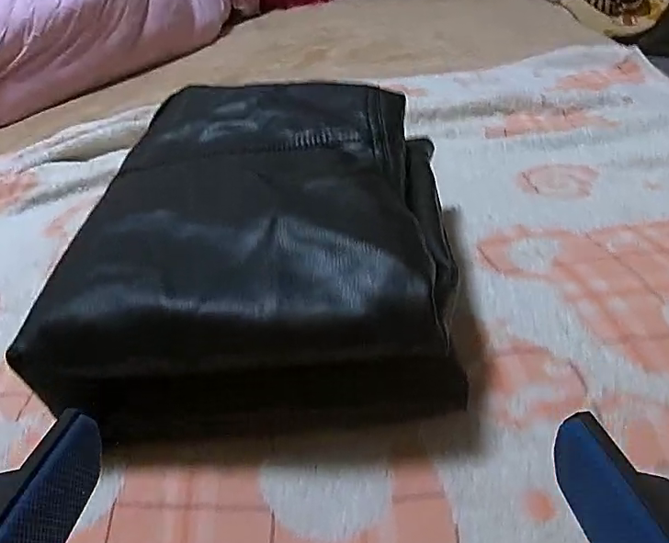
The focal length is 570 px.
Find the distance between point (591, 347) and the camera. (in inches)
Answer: 10.7 inches
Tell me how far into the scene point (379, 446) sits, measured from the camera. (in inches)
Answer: 9.9 inches
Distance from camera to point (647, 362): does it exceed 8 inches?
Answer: Yes
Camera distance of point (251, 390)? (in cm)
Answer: 25.1 centimeters
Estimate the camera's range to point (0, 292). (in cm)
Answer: 42.4 centimeters
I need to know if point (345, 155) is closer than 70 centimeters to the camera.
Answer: Yes
